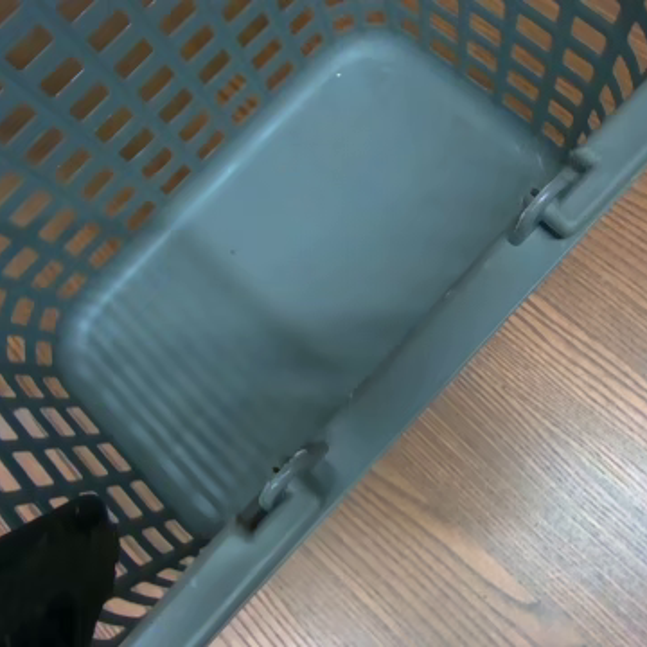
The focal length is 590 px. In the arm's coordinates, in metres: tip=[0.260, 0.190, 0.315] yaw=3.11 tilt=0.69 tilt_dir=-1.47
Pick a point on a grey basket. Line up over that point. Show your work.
Grey basket: pixel (203, 212)
Where the gripper would land: (450, 479)
Error right in the image ≈ -0.188 m
Error up in the image ≈ 0.196 m
Image right, in the arm's axes = (cos(yaw), sin(yaw)) = (cos(3.11), sin(3.11)) = (-1.000, 0.032)
Image up, in the arm's axes = (-sin(yaw), cos(yaw)) = (-0.032, -1.000)
Move = error right × image right + error up × image up = -0.188 × (-1.000, 0.032) + 0.196 × (-0.032, -1.000) = (0.182, -0.202) m
Target = tip + move = (0.260, 0.190) + (0.182, -0.202) = (0.442, -0.012) m
Distance to move = √(0.182² + (-0.202)²) = 0.272 m
Lined up already (within 0.02 m)? 0.272 ≥ 0.02, so no
